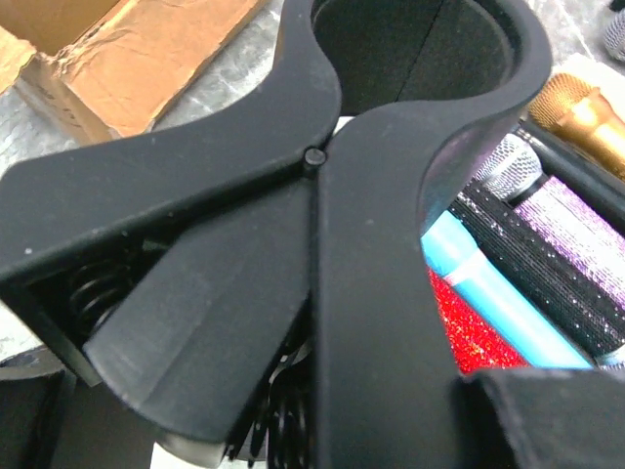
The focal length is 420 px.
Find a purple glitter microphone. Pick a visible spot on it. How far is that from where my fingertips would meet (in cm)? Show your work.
Where the fingertips would meet: at (235, 286), depth ≈ 14.9 cm
Purple glitter microphone: at (551, 207), depth ≈ 32.3 cm
Ahead = object depth - fingertip depth = 32.3 - 14.9 = 17.4 cm
Right of the fingertips ≈ 23.7 cm
Down from the fingertips ≈ -4.0 cm
Total distance = √(ahead² + right² + down²) = √(17.4² + 23.7² + (-4.0)²) = 29.7 cm
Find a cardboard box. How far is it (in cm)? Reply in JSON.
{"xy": [100, 59], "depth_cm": 26.5}
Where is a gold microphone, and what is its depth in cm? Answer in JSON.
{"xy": [571, 109], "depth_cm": 34.7}
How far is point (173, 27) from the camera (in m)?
0.291
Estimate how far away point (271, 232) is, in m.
0.067
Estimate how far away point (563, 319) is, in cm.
30.6
